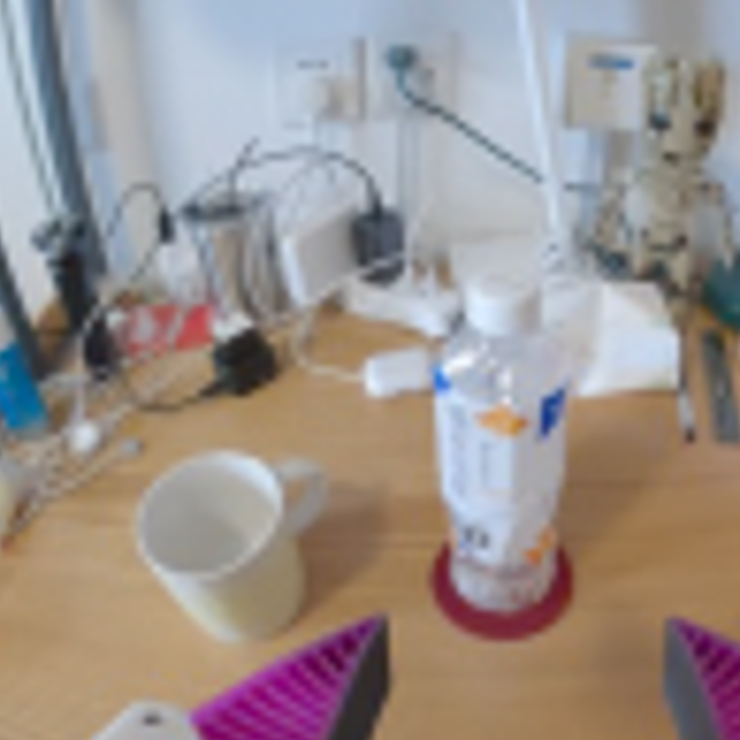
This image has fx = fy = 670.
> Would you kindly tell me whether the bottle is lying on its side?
No, the bottle is standing upright.
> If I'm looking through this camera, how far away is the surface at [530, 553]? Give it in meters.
0.322 m.
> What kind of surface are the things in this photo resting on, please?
A light wooden tabletop
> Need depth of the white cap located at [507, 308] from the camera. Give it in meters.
0.254 m, roughly.
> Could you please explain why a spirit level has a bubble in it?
The bubble sits in the middle of its tube when the surface is level, so it shows whether something is even.
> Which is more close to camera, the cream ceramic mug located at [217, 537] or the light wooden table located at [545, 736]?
The light wooden table.
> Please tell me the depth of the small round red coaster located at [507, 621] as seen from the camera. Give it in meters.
About 0.359 m from the camera.
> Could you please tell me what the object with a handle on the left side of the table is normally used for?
Holding drinks
